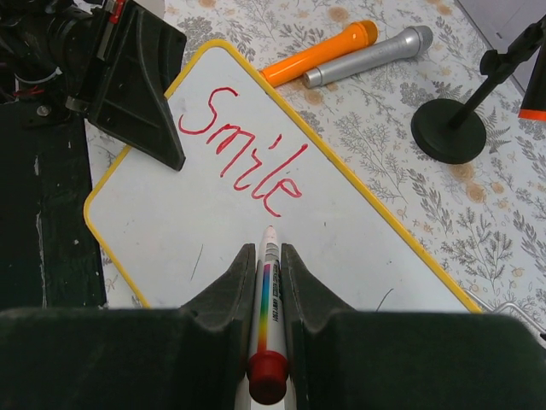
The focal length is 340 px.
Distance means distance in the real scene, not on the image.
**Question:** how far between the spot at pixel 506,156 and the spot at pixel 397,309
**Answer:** 0.434 metres

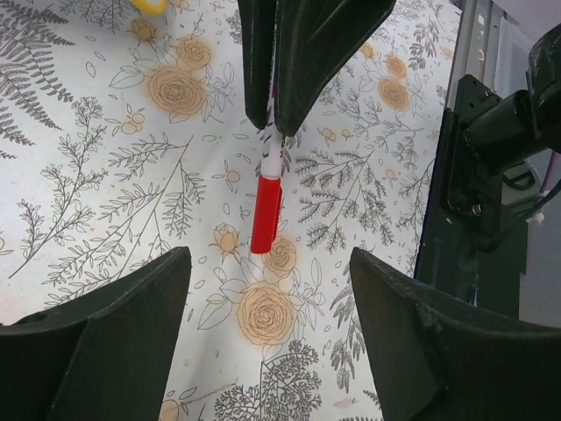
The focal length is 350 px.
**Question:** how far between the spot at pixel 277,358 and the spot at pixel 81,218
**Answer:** 0.147 metres

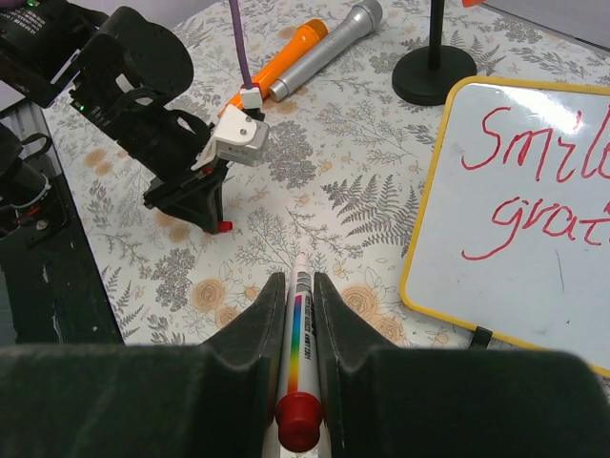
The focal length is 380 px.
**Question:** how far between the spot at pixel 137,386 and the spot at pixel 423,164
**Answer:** 0.470 metres

